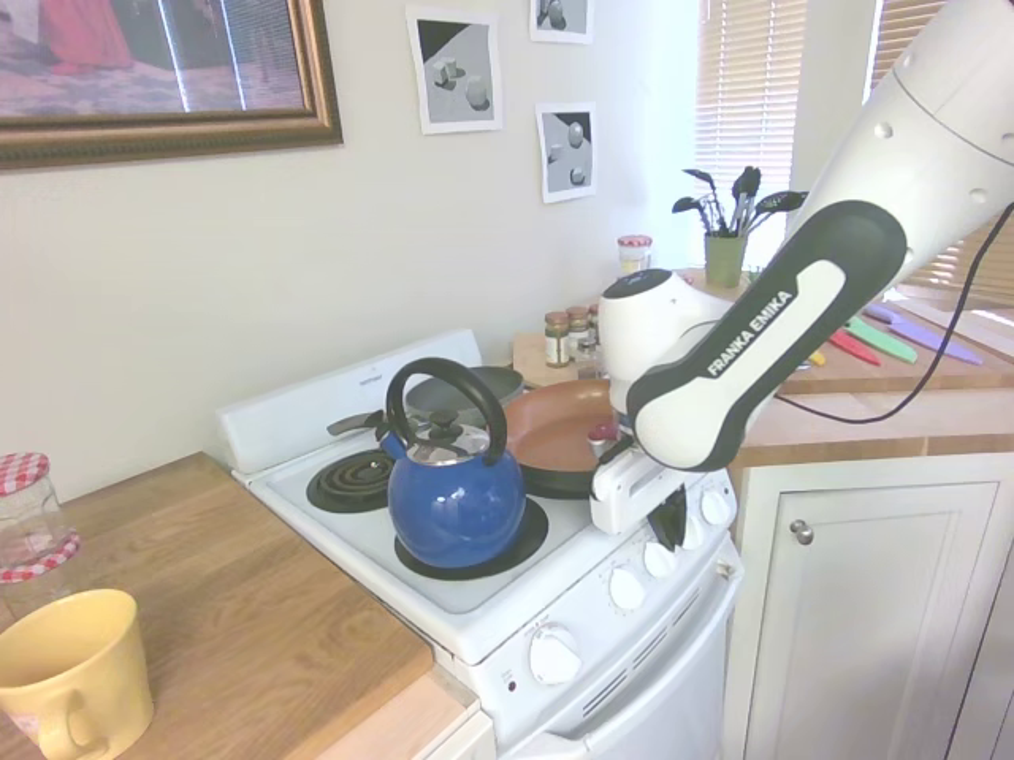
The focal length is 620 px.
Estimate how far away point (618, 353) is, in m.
0.597
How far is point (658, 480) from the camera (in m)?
0.671
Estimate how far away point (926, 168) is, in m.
0.358
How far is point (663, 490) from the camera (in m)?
0.680
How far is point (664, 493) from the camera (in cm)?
68.4
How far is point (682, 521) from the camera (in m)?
0.735
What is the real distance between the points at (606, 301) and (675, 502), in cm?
26.8
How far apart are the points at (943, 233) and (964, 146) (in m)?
0.050
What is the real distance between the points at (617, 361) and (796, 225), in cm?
22.8
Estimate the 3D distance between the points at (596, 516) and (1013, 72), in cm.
48.7
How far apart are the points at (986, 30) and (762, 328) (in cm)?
19.2
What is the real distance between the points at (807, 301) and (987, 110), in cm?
13.2
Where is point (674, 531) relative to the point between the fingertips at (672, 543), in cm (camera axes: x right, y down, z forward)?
-0.5, -2.2, -2.7
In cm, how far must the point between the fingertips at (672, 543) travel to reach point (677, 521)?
4.4
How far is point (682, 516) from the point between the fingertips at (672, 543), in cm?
4.6
